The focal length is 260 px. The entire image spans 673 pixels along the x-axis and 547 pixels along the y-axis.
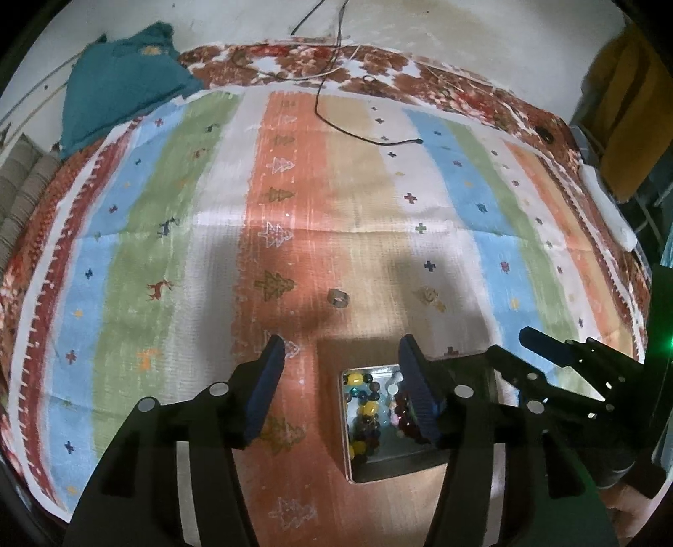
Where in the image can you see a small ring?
(337, 298)

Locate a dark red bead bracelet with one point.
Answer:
(406, 415)

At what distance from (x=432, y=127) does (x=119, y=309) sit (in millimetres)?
665

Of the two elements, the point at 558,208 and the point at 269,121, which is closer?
the point at 269,121

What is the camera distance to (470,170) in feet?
1.448

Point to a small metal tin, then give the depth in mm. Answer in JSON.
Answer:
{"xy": [393, 463], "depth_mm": 183}

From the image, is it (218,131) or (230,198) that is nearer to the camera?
(230,198)

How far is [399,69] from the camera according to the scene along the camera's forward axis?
1.979ft

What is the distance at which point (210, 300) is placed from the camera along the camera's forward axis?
0.240 metres

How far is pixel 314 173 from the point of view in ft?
1.157

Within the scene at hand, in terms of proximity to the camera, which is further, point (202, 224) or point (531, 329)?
point (202, 224)

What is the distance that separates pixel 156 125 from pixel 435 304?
1.923 ft

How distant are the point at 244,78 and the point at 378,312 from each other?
665 millimetres

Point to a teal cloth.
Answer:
(118, 79)

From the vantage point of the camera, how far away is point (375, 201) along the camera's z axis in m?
0.345

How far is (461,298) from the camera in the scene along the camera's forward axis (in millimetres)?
298

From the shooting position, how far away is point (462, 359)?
0.197 metres

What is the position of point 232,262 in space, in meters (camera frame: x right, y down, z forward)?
(-0.118, -0.016, 0.264)

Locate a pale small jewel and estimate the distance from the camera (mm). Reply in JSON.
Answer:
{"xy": [430, 296], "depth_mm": 294}

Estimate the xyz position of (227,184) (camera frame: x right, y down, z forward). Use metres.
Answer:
(-0.155, -0.127, 0.313)

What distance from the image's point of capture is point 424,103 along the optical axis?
0.565 m

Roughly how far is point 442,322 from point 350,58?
793mm

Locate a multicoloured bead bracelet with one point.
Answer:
[364, 410]
